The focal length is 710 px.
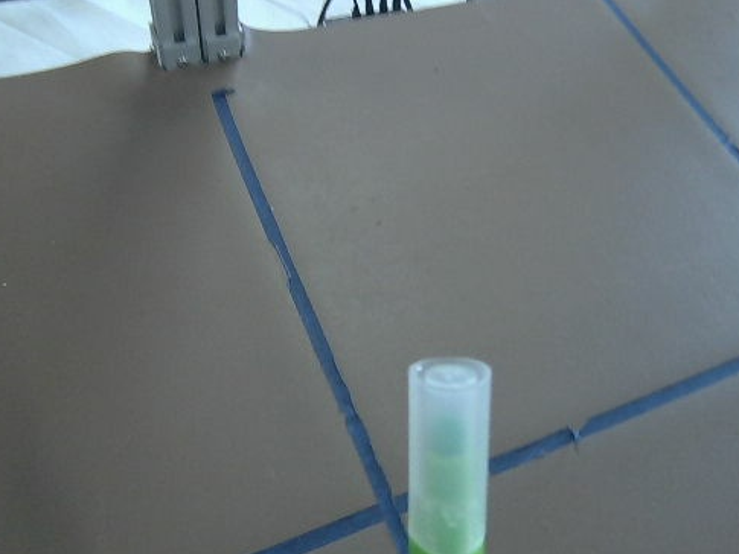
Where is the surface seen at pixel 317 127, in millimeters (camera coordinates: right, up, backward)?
(-43, 126, -594)

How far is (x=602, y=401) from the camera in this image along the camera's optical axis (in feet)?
1.494

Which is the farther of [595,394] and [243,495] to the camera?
[595,394]

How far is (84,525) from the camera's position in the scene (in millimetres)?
379

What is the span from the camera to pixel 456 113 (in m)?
0.625

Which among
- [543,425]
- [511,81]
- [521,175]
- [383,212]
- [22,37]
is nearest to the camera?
[543,425]

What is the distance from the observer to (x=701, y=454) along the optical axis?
0.437 meters

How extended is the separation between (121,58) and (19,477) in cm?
37.2

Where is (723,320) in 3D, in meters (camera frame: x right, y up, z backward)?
(0.257, -0.032, -0.507)

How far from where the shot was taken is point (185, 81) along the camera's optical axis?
0.609 meters

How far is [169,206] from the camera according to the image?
1.717ft

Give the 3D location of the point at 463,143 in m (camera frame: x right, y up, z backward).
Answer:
(0.081, 0.114, -0.600)

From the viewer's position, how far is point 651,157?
61.4 cm

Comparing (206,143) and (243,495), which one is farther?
(206,143)

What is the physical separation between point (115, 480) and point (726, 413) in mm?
379

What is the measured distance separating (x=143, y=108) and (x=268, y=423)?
11.90 inches

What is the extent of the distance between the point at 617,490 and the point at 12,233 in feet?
1.408

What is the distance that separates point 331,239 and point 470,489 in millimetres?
392

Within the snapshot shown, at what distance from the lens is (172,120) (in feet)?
1.899

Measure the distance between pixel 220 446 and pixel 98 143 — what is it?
276mm

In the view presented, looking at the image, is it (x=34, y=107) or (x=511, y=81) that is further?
(x=511, y=81)

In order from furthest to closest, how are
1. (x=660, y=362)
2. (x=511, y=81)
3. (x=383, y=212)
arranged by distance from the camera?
(x=511, y=81) > (x=383, y=212) > (x=660, y=362)

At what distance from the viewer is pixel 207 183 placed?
0.541 m
